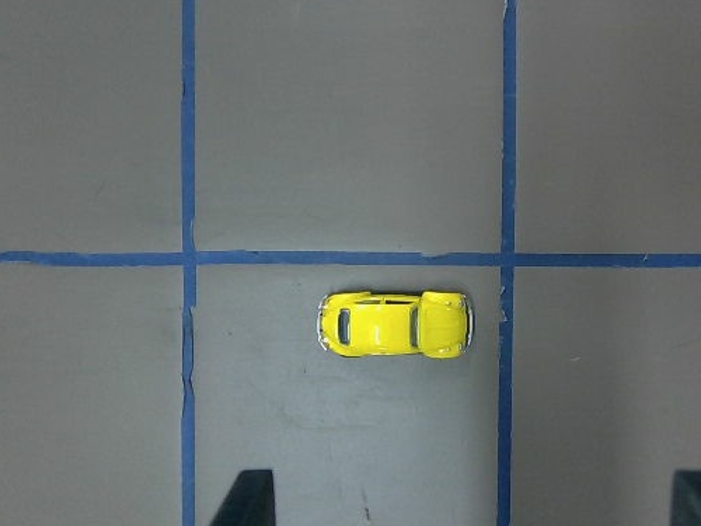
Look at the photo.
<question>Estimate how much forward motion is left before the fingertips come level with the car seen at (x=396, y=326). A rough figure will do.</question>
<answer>Along the tool axis, the car seen at (x=396, y=326) sits beyond the tool tip by 30 centimeters.</answer>
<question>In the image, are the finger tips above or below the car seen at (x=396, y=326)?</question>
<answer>In the image, the finger tips are below the car seen at (x=396, y=326).</answer>
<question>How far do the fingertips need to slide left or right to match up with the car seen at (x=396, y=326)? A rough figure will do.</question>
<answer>The left-right offset of the car seen at (x=396, y=326) with respect to the end effector is 3 centimeters left.</answer>
